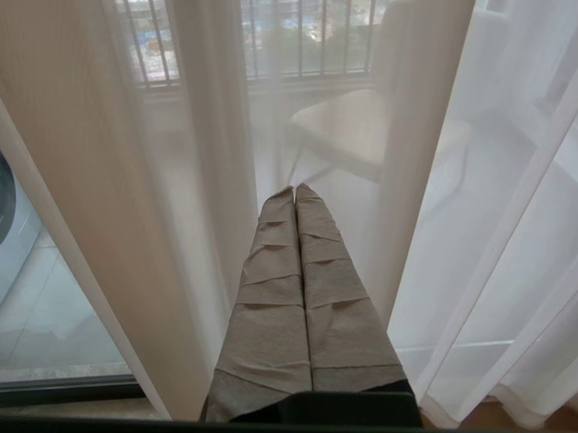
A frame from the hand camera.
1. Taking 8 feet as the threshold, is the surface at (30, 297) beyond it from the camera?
no
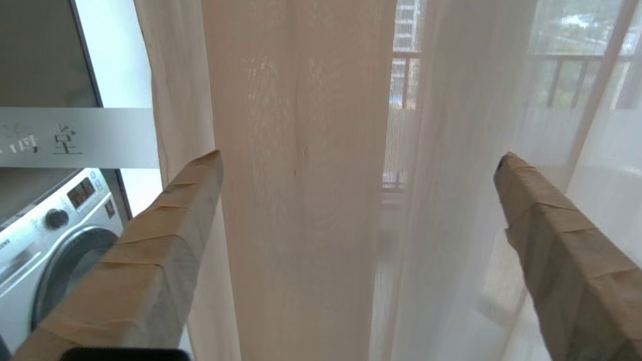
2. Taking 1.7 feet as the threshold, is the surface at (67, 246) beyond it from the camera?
yes
